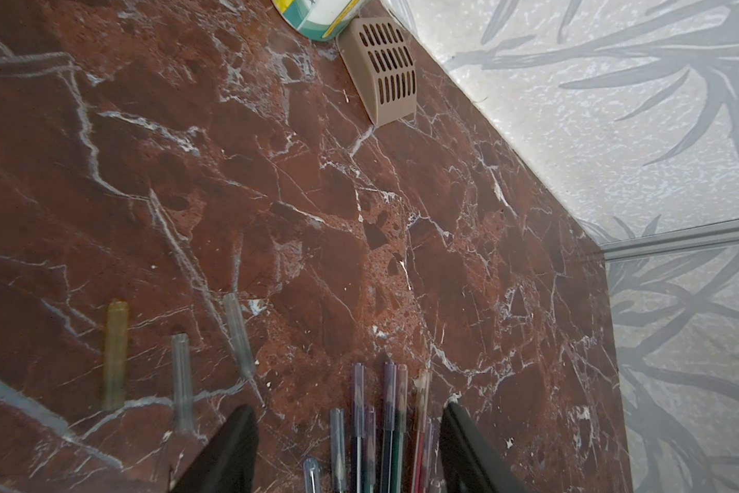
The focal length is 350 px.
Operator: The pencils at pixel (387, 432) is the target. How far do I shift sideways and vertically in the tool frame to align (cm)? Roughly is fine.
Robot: right: 3 cm, down: 17 cm
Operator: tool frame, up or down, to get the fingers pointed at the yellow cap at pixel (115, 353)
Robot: down
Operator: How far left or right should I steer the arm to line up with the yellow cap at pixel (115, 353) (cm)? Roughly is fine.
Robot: left: 12 cm
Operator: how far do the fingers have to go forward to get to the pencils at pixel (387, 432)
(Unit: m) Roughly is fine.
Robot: 0.11 m
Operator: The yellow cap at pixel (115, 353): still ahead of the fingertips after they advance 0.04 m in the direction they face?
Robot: yes
